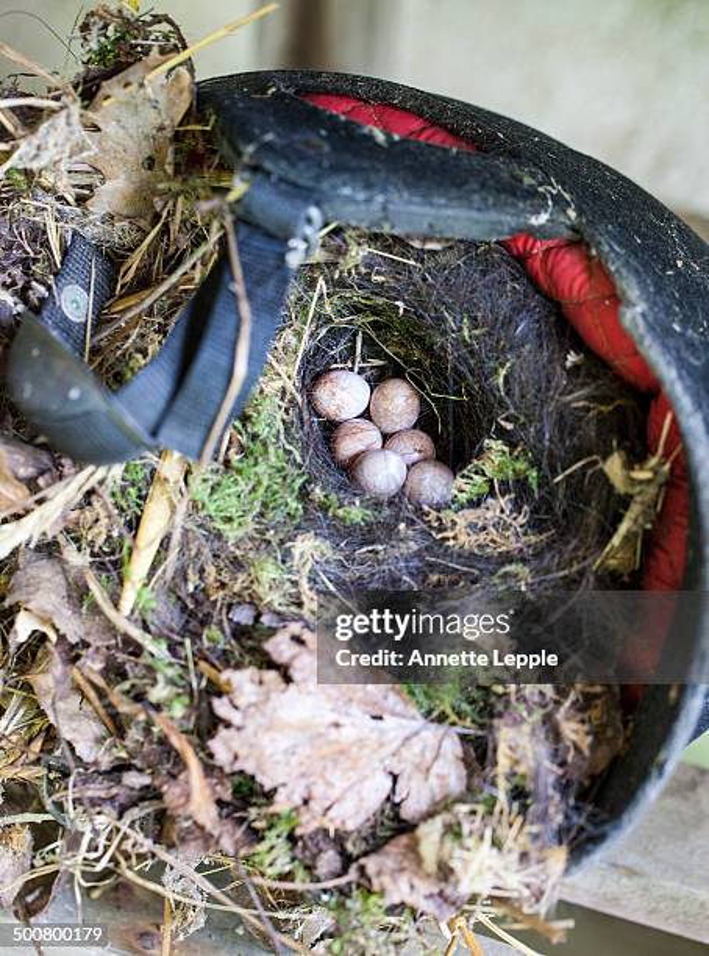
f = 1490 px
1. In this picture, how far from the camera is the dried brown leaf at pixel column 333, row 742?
The camera is 44.0 cm from the dried brown leaf at pixel column 333, row 742.
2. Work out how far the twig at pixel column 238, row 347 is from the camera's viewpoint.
Approximately 42.4 cm.
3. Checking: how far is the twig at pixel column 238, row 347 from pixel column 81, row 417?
My estimate is 4.8 cm.
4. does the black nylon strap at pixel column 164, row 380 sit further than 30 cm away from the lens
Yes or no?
Yes
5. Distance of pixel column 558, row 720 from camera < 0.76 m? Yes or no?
Yes
